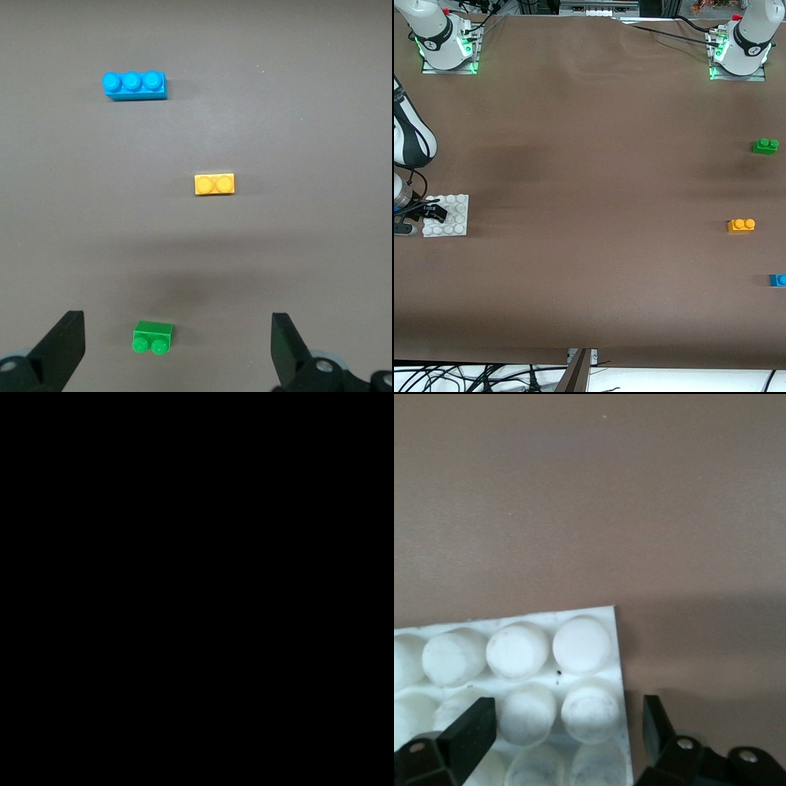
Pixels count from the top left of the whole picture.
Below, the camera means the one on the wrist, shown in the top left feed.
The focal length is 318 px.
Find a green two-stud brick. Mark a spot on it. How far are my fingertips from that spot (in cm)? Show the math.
Where the fingertips would meet: at (179, 319), depth ≈ 16.4 cm
Green two-stud brick: at (153, 337), depth ≈ 52.6 cm
Forward = object depth − fingertip depth = 52.6 − 16.4 = 36.2 cm
Right of the fingertips ≈ -6.5 cm
Down from the fingertips ≈ 16.7 cm
Total distance = √(forward² + right² + down²) = √(36.2² + (-6.5)² + 16.7²) = 40.4 cm
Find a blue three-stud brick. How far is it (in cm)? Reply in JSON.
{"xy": [134, 84], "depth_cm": 48.1}
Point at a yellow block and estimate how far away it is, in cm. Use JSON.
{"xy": [214, 184], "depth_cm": 50.4}
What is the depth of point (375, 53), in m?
0.514
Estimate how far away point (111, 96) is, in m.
0.505
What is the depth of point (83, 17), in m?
0.518
